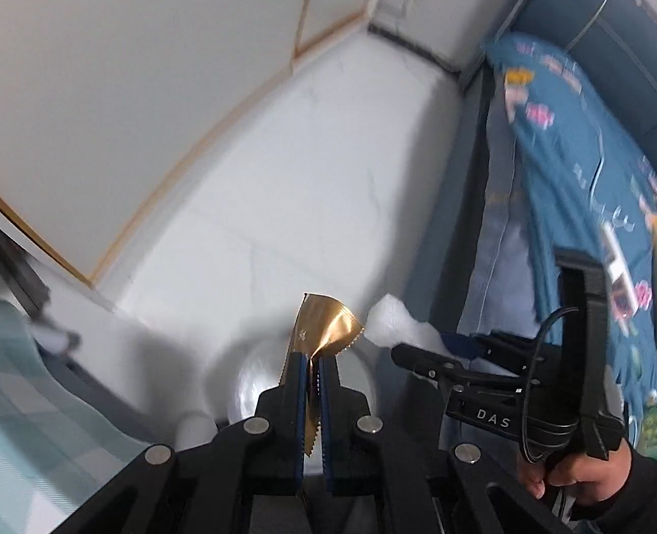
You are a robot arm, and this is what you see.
Operator: From the camera, how far is pixel (330, 514) in cm? A rough figure will do. Reply in plain English.
Robot: Looks like 36 centimeters.
Operator: Is pixel (153, 106) located more distant from the camera compared to pixel (124, 368)?
Robot: No
Operator: What's the range from the camera to pixel (501, 187) in cm? A rough figure will do. Reply in plain English.
Robot: Looks like 46 centimeters.
Operator: Estimate how far from the lens pixel (374, 162) is. Measure in cm. A rough figure will do. Reply in plain English.
Robot: Roughly 89 centimeters.
Operator: quick q: pixel (381, 254) under 36 centimeters from the cam?
Robot: No
Operator: What distance separates pixel (392, 166) from pixel (381, 254) in cm? A rough figure will do. Reply in plain English.
Robot: About 30 centimeters.
